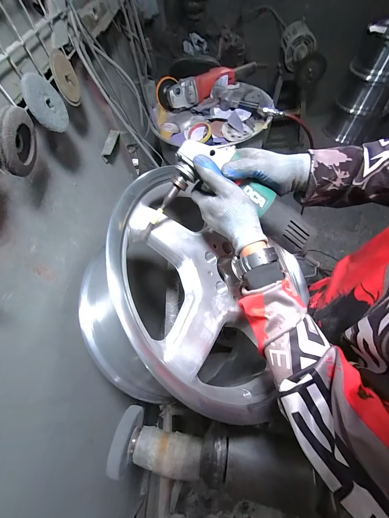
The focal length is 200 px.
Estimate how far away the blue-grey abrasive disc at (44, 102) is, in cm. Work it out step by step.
Endpoints: (25, 73), (64, 132)
Real size ≈ 12.9 cm
Size in pixels = √((64 − 25)² + (132 − 73)²) = 71 px
Distance from the camera = focal length × real size ÷ size in pixels = 200 × 12.9 ÷ 71 = 36.3 cm
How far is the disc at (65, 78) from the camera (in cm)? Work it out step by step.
Endpoints: (53, 49), (78, 106)
Real size ≈ 13.1 cm
Size in pixels = √((78 − 53)² + (106 − 49)²) = 62 px
Distance from the camera = focal length × real size ÷ size in pixels = 200 × 13.1 ÷ 62 = 42.3 cm
